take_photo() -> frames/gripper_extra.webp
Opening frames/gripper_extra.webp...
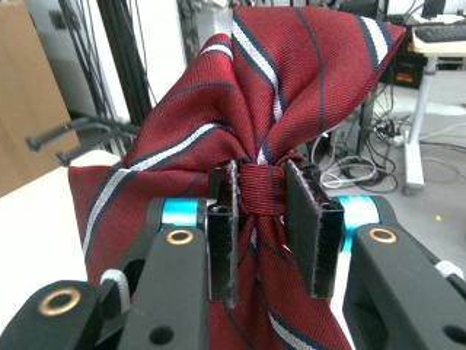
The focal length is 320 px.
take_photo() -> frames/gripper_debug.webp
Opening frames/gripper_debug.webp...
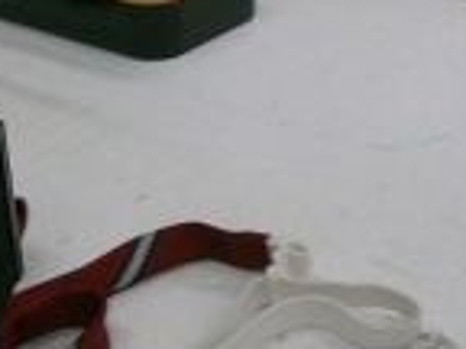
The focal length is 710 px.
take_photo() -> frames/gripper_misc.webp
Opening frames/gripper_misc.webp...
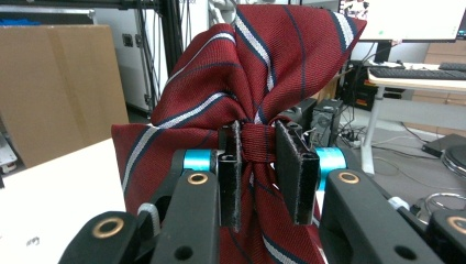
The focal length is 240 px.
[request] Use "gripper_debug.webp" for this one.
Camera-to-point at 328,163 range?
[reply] It's about 267 millimetres away.
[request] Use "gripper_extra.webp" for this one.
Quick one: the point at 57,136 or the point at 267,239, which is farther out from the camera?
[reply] The more distant is the point at 57,136.
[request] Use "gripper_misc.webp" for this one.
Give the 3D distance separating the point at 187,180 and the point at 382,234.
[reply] They're about 49 millimetres apart.
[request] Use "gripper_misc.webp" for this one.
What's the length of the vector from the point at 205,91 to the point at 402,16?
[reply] The distance is about 1626 millimetres.
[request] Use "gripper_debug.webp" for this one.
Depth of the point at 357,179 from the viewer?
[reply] I'd say 256 millimetres.
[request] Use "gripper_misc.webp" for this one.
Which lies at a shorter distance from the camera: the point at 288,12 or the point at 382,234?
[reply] Pretty sure it's the point at 382,234.
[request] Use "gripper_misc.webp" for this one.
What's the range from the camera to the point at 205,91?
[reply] The depth is 133 millimetres.
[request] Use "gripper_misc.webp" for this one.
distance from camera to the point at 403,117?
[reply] 1555 millimetres, roughly.
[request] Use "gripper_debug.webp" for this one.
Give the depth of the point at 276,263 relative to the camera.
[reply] Close to 207 millimetres.
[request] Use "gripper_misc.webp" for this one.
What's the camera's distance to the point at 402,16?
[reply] The camera is 1302 millimetres from the point at 402,16.
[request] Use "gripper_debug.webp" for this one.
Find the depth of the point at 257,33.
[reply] It's 383 millimetres away.
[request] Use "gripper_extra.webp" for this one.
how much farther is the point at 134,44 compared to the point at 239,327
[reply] 1084 millimetres farther.
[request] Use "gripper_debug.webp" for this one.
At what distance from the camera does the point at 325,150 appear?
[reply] The point at 325,150 sits about 275 millimetres away.
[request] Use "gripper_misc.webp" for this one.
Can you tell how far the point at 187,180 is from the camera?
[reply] About 69 millimetres.
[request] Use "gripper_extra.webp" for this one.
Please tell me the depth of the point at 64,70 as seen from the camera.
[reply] Roughly 2141 millimetres from the viewpoint.
